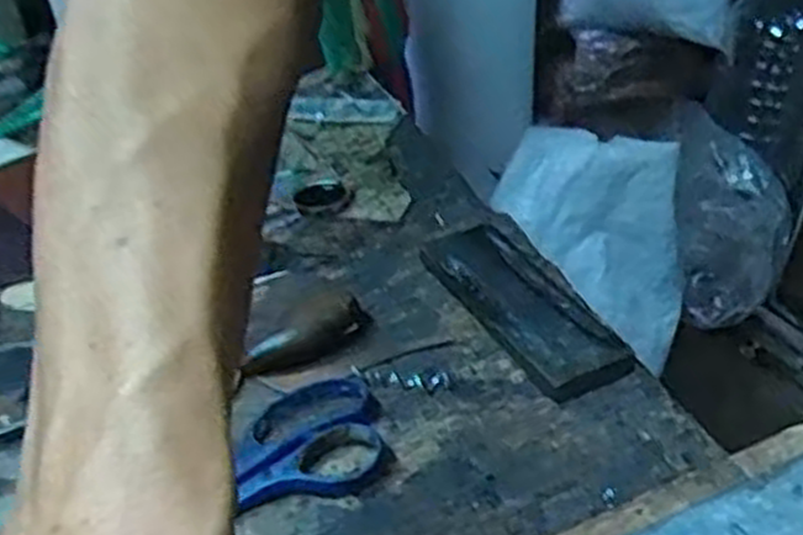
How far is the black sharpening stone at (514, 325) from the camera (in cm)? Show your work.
Edge pixels: (432, 240), (602, 387)
Actual size ≈ 13.0 cm
Size in the image = √((602 - 432)² + (387 - 240)²) = 225 px
Focal length ≈ 940 px
Depth = focal length × actual size / size in the image = 940 × 13.0 / 225 = 54.3 cm
